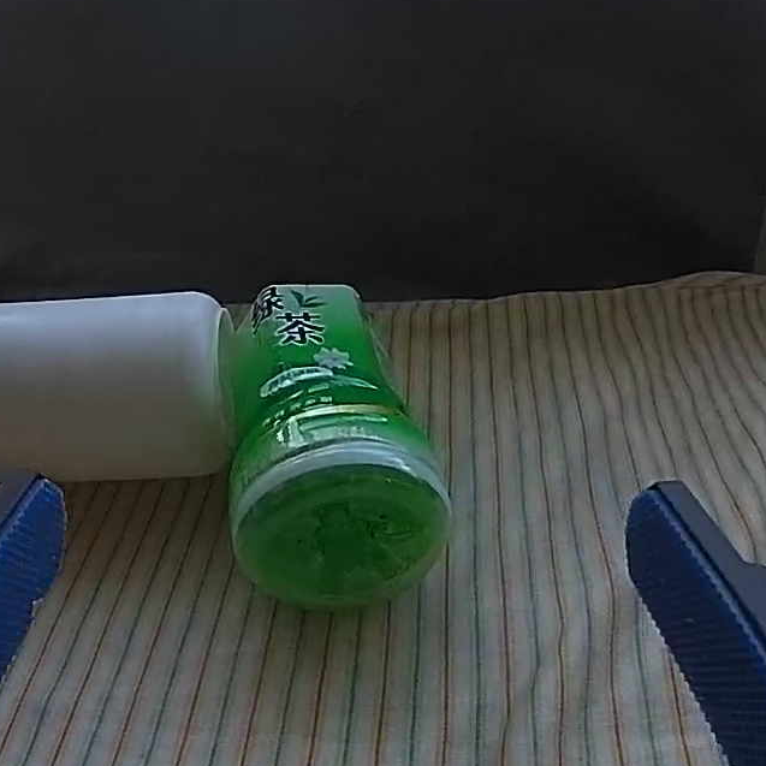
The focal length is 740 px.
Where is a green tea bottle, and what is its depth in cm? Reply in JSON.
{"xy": [337, 494], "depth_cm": 20.0}
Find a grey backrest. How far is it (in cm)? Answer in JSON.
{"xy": [431, 104], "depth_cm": 38.2}
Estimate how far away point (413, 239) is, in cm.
41.7
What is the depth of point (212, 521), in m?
0.261
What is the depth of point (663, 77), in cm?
35.9
